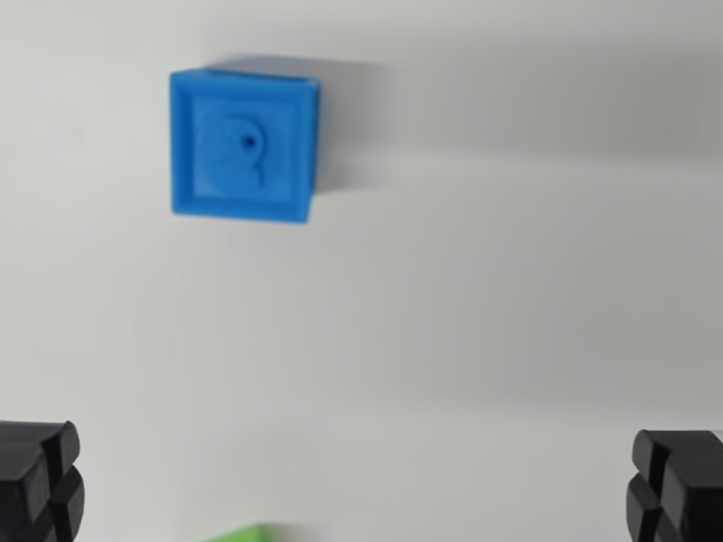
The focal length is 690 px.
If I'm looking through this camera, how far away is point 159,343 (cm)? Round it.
35 centimetres
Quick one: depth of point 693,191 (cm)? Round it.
32 centimetres
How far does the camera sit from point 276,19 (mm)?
302 millimetres
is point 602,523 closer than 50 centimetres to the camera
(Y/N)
Y
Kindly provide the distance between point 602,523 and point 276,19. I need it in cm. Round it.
30 centimetres
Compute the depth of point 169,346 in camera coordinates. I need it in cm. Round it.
35 centimetres
